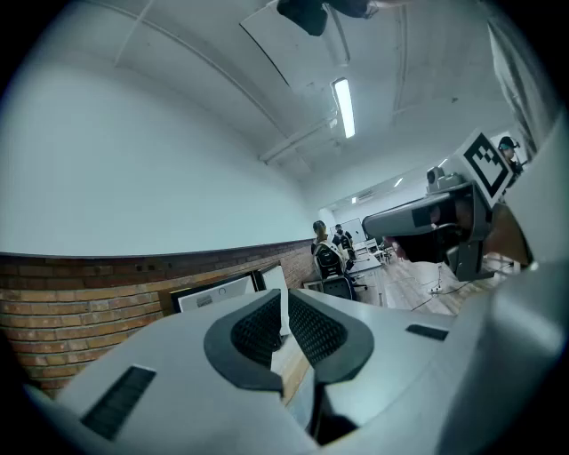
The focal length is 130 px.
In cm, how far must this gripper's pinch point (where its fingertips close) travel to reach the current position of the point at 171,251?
79.3

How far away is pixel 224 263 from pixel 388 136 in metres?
4.076

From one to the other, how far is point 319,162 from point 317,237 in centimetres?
241.4

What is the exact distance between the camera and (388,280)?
2453 millimetres

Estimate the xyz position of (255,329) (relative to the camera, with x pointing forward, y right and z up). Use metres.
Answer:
(0.073, -0.018, -0.067)

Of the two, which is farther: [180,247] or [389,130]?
[389,130]

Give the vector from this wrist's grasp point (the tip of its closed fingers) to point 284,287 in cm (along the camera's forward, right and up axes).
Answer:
(82.1, -0.7, -40.3)

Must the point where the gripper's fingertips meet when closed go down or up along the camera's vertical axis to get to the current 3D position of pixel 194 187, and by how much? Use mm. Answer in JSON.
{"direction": "up", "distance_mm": 329}

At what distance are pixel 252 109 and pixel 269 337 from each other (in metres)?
2.112

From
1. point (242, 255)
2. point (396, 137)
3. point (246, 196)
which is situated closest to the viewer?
point (242, 255)

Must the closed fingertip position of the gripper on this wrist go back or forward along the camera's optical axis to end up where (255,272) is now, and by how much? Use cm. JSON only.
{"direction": "forward", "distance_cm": 56.6}

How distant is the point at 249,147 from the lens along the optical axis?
1.771 m

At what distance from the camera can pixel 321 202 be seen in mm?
3327

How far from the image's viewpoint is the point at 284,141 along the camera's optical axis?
1.853m

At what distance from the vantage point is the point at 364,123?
6.805 feet

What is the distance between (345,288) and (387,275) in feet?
7.409

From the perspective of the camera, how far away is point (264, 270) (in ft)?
2.390

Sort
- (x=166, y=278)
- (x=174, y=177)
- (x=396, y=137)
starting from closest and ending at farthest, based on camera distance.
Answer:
(x=166, y=278), (x=174, y=177), (x=396, y=137)

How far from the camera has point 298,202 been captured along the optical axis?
287.8cm

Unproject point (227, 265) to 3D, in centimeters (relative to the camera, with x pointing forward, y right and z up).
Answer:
(103.4, -46.7, -33.0)

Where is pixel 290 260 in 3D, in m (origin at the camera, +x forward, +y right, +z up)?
(1.959, 0.094, -0.530)

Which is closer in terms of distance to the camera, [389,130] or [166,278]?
[166,278]

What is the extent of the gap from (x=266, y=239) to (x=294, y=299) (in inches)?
53.15

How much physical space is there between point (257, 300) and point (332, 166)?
3.624 m

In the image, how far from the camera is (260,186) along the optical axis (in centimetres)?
170.2

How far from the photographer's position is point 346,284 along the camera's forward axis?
55.79 inches

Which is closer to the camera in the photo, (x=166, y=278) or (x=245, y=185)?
(x=166, y=278)
